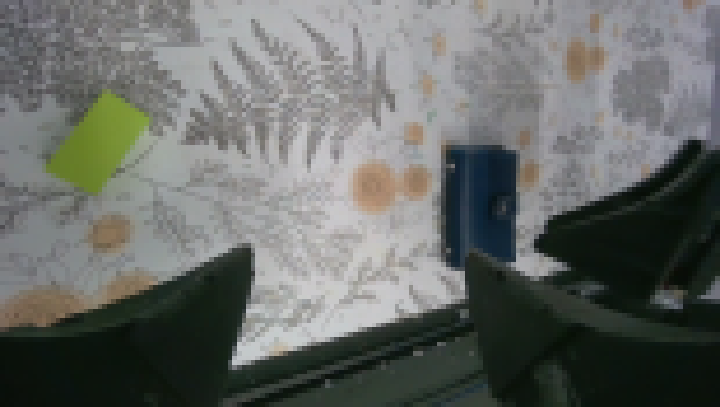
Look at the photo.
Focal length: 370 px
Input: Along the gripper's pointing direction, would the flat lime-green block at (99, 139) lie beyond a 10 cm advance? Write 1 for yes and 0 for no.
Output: 0
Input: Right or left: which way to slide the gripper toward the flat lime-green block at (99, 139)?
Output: Left.
